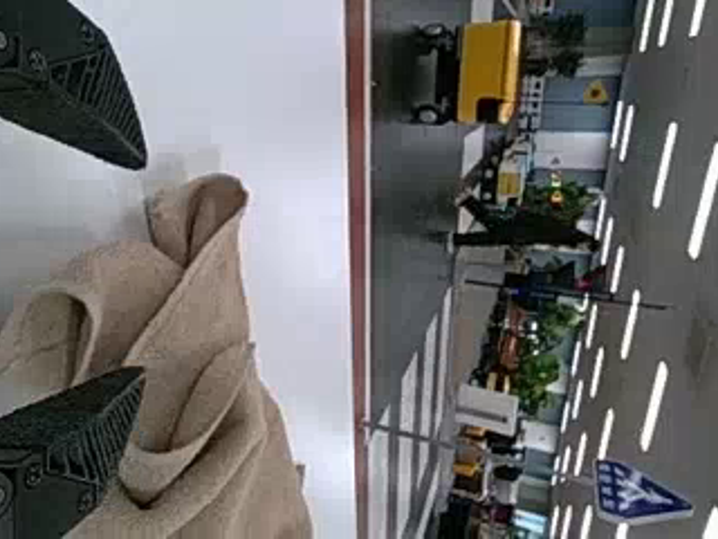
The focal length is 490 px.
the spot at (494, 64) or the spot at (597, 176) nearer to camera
the spot at (494, 64)

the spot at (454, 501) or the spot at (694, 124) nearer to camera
the spot at (694, 124)

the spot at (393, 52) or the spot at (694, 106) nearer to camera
the spot at (393, 52)

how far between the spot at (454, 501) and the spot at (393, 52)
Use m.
7.58 m

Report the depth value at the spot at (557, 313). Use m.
12.66 m

